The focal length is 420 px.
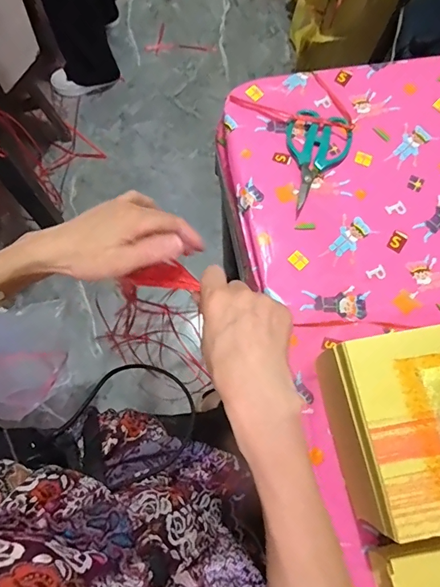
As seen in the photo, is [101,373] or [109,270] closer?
[109,270]

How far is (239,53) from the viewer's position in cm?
147.4

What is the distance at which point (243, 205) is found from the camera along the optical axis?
531 millimetres

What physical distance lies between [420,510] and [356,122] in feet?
1.503

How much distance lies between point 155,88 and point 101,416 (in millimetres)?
1236

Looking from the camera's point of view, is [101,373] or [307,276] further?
[101,373]

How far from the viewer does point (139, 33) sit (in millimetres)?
1492

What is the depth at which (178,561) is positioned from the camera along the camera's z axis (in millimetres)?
429

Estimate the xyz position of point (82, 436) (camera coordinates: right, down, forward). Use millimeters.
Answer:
(-180, 188, 553)

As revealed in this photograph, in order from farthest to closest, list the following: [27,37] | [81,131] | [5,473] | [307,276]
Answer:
[81,131], [27,37], [307,276], [5,473]

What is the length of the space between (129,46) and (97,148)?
15.61 inches

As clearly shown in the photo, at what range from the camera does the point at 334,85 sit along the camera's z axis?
22.70 inches

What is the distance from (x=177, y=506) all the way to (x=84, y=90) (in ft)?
4.525

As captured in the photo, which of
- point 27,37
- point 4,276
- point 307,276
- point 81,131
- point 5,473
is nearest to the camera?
point 4,276

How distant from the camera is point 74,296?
4.076 feet

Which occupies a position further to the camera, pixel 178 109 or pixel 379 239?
pixel 178 109

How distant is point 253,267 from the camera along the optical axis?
0.518 meters

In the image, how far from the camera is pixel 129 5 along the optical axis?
151.6cm

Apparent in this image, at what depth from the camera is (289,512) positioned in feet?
0.937

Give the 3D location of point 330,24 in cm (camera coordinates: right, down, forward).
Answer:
(33.4, -81.5, 128.1)

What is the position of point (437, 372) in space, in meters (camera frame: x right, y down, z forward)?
(0.189, 0.069, 0.368)

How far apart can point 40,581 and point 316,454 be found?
28.9 centimetres

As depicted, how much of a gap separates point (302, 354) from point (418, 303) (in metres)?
0.149
